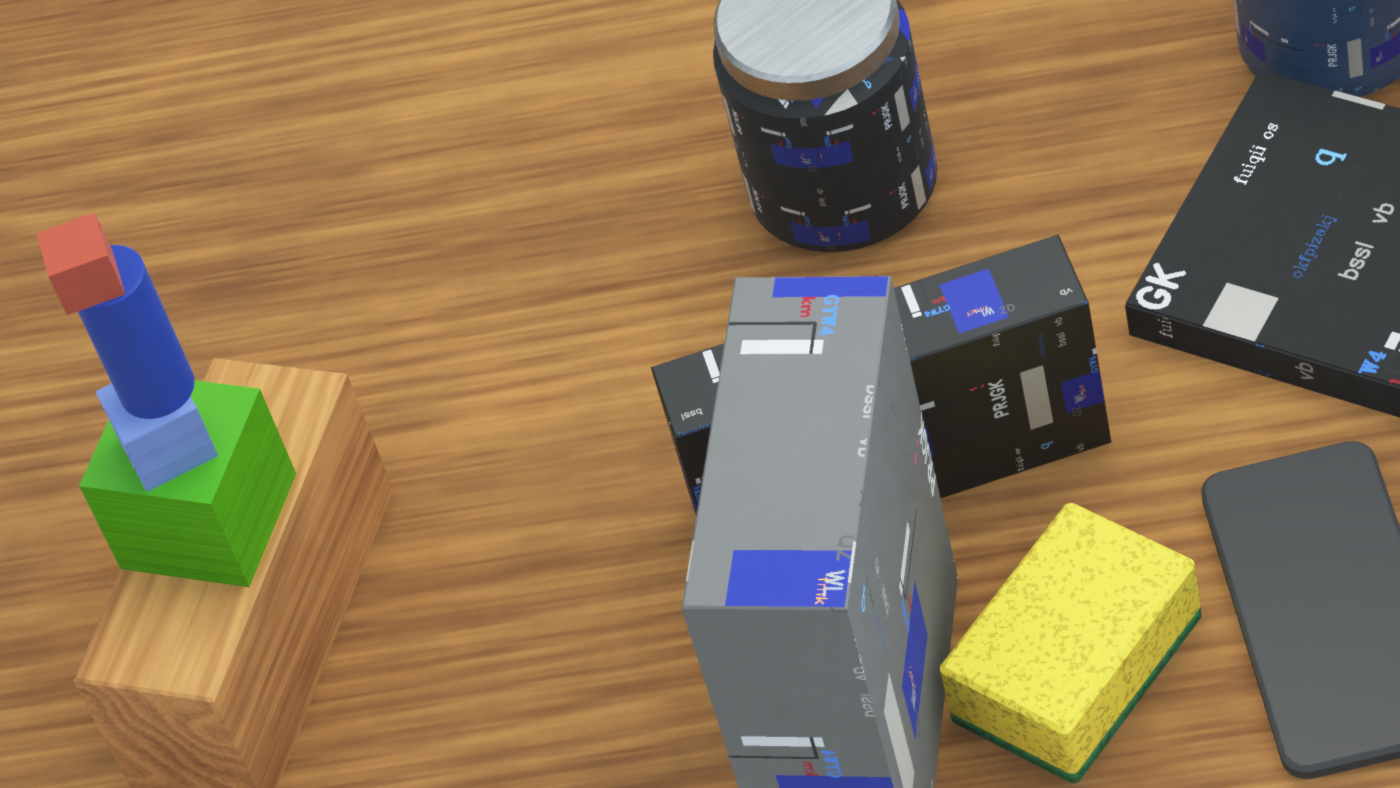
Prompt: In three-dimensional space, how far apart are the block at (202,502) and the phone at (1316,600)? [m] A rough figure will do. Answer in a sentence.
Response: The real-world distance between the block at (202,502) and the phone at (1316,600) is approximately 0.4 metres.

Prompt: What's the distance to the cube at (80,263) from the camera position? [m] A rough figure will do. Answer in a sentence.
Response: The picture puts the cube at (80,263) at a depth of 1.4 metres.

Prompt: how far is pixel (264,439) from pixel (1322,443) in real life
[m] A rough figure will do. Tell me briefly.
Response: As the crow flies, pixel (1322,443) to pixel (264,439) is 0.4 metres.

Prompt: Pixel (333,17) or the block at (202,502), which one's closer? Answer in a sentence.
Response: In the comparison between the block at (202,502) and pixel (333,17), the closer to the camera is the block at (202,502).

